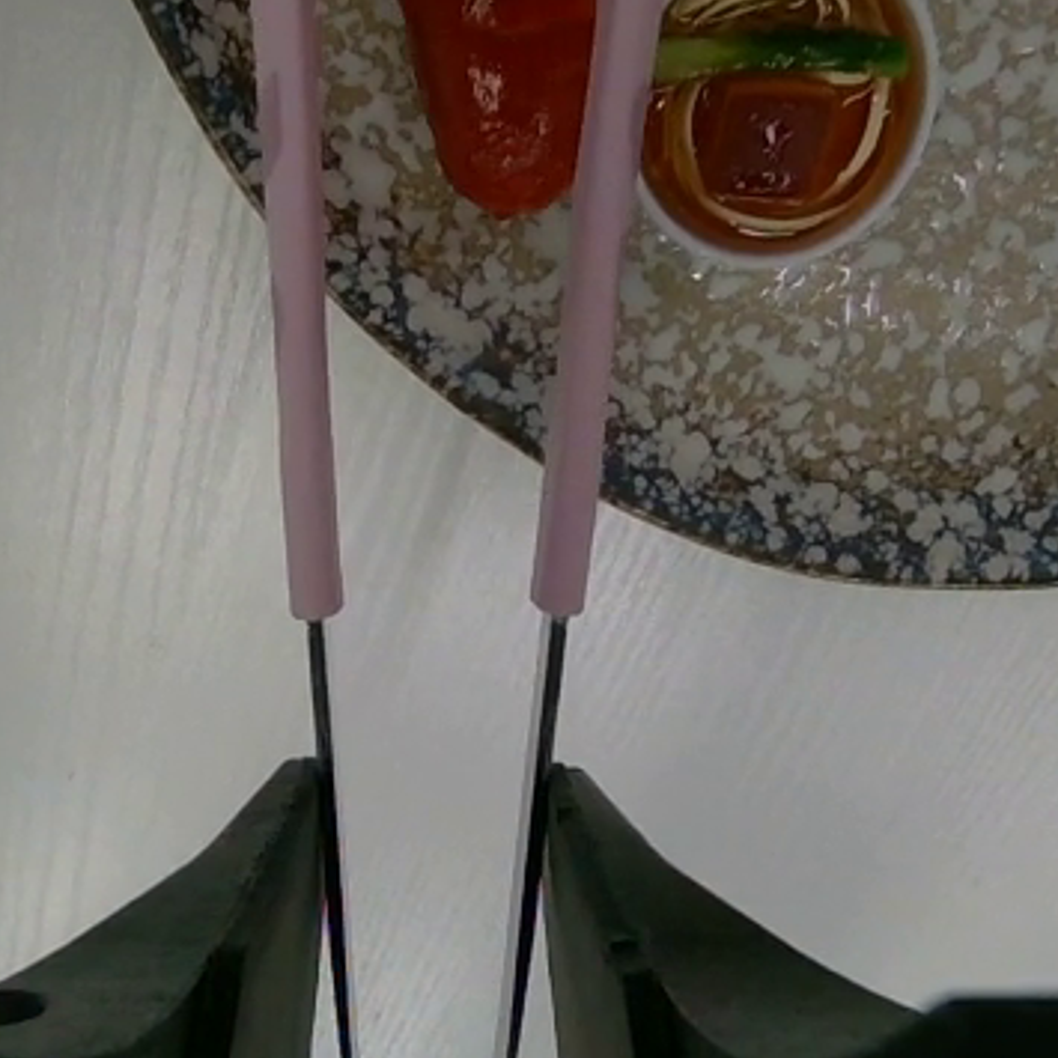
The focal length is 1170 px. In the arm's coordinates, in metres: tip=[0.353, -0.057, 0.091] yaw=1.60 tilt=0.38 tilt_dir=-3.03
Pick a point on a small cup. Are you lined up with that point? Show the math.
Small cup: at (925, 58)
Going straight down, the gripper lands at: (461, 552)
Gap right in the image ≈ 0.061 m
Gap up in the image ≈ 0.086 m
Image right, in the arm's axes = (cos(yaw), sin(yaw)) = (cos(1.60), sin(1.60)) = (-0.029, 1.000)
Image up, in the arm's axes = (-sin(yaw), cos(yaw)) = (-1.000, -0.029)
Move = gap right * image right + gap up * image up = 0.061 * (-0.029, 1.000) + 0.086 * (-1.000, -0.029) = (-0.088, 0.059) m
Target = tip + move = (0.353, -0.057) + (-0.088, 0.059) = (0.265, 0.002) m
Length of the move = sqrt((-0.088)^2 + 0.059^2) = 0.106 m
Lined up (within 0.02 m)? 0.106 >= 0.02, so no
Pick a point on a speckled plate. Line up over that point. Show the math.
Speckled plate: at (993, 397)
Going straight down, the gripper lands at: (461, 552)
Gap right in the image ≈ 0.089 m
Gap up in the image ≈ 0.035 m
Image right, in the arm's axes = (cos(yaw), sin(yaw)) = (cos(1.60), sin(1.60)) = (-0.029, 1.000)
Image up, in the arm's axes = (-sin(yaw), cos(yaw)) = (-1.000, -0.029)
Move = gap right * image right + gap up * image up = 0.089 * (-0.029, 1.000) + 0.035 * (-1.000, -0.029) = (-0.038, 0.088) m
Target = tip + move = (0.353, -0.057) + (-0.038, 0.088) = (0.315, 0.031) m
Length of the move = sqrt((-0.038)^2 + 0.088^2) = 0.096 m
Lined up before moving (within 0.02 m)? 0.096 >= 0.02, so no
